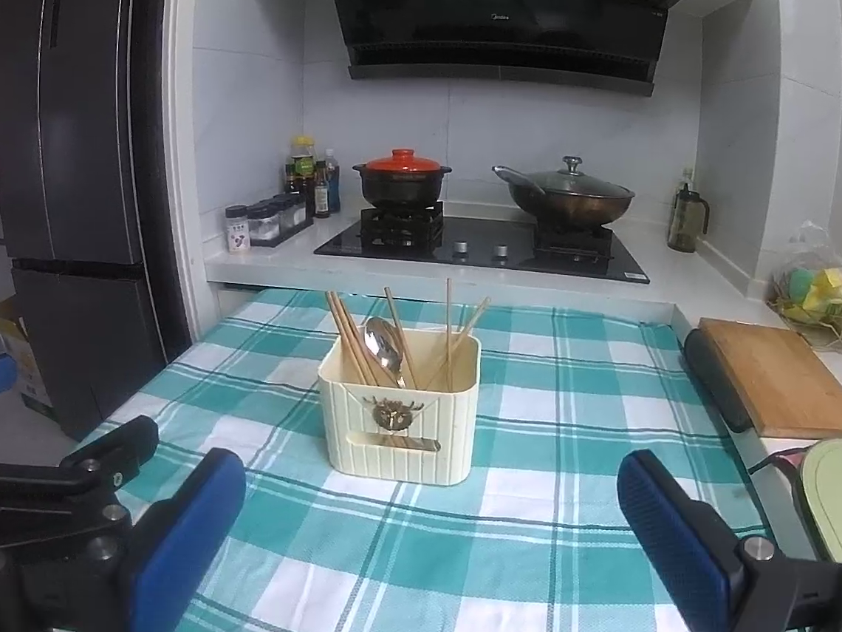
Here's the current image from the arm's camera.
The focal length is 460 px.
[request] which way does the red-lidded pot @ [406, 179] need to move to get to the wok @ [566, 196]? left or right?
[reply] Right.
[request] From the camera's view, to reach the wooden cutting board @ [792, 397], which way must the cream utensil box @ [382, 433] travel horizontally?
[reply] Right.
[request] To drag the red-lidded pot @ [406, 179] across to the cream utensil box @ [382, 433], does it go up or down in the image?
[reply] Down.
